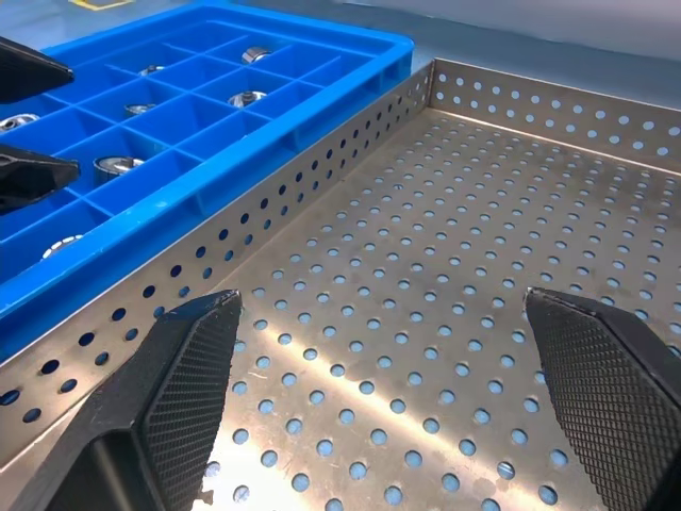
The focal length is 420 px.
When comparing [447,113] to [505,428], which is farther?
[447,113]

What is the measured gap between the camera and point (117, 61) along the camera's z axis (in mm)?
372

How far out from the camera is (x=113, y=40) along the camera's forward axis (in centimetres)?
36.6

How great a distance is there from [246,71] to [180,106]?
73 mm

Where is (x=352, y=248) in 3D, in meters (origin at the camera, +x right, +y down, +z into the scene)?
(0.012, -0.004, 0.267)

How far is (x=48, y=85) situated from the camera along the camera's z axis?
20.9 cm

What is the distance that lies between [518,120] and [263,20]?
0.830 ft

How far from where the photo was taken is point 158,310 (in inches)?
8.36

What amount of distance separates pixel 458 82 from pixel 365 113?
116 mm

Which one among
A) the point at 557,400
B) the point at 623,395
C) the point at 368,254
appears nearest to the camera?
the point at 623,395

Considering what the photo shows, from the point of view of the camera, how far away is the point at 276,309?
0.233 m

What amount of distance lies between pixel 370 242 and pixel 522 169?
0.148 meters

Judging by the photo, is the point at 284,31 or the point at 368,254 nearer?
the point at 368,254

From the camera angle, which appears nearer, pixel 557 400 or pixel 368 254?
pixel 557 400

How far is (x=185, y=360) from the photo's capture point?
0.069 metres

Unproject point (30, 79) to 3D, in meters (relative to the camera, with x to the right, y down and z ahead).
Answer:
(-0.148, -0.086, 0.202)

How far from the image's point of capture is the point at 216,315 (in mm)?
86

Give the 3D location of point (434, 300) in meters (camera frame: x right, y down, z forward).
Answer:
(0.057, 0.026, 0.237)

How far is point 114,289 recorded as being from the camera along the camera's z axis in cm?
18.5

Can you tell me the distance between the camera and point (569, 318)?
0.276 ft

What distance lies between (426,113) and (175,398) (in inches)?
14.71

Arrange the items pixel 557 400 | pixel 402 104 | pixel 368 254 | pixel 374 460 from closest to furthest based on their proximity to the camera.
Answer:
pixel 557 400 → pixel 374 460 → pixel 368 254 → pixel 402 104

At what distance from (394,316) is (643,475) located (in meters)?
0.166
